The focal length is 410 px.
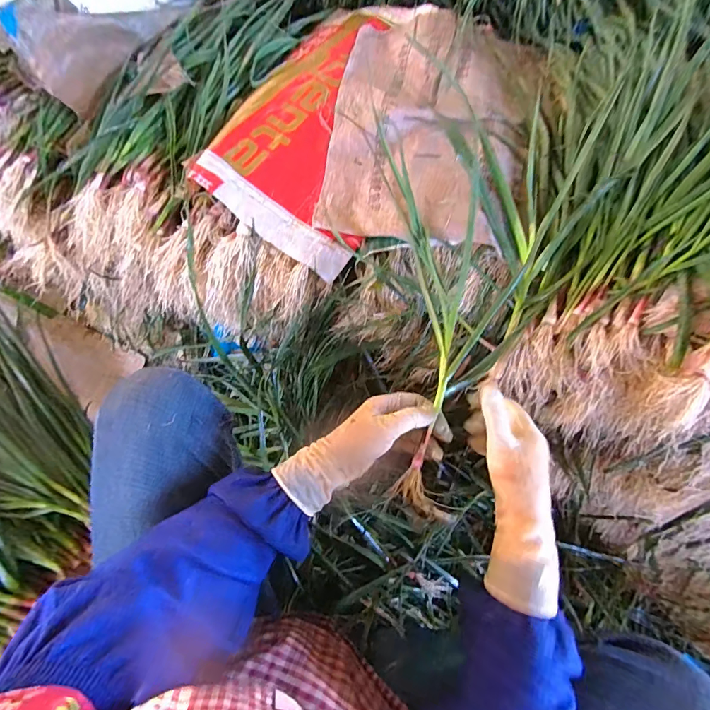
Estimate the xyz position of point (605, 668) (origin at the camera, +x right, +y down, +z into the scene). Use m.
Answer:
(0.253, 0.317, 0.420)

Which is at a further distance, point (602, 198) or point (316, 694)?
point (602, 198)

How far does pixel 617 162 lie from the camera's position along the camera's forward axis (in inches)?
20.57

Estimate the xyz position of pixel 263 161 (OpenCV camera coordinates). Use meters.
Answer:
(-0.137, -0.288, 0.603)

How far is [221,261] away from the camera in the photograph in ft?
1.913

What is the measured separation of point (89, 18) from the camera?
653 mm

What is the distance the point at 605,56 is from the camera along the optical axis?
0.601 metres

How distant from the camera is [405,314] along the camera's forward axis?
1.961ft

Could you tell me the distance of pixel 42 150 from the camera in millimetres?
671

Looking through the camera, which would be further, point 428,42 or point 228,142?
point 428,42

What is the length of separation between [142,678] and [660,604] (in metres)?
0.843

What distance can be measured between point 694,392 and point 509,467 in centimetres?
22.7

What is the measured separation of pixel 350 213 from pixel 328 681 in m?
0.545

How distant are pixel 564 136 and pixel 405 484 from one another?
516 millimetres

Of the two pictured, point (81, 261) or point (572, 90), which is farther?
point (81, 261)

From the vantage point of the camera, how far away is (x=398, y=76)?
0.662 metres

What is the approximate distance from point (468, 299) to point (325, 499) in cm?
33.0

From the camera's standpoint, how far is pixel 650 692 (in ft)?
1.299

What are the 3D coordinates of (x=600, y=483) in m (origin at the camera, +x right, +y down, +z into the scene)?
(0.351, 0.185, 0.598)

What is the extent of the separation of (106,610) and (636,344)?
57.0 cm

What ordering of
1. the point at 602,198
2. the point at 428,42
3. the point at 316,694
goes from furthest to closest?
the point at 428,42
the point at 602,198
the point at 316,694

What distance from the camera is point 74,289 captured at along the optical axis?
2.482 ft

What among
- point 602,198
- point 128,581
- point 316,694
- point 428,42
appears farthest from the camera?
point 428,42
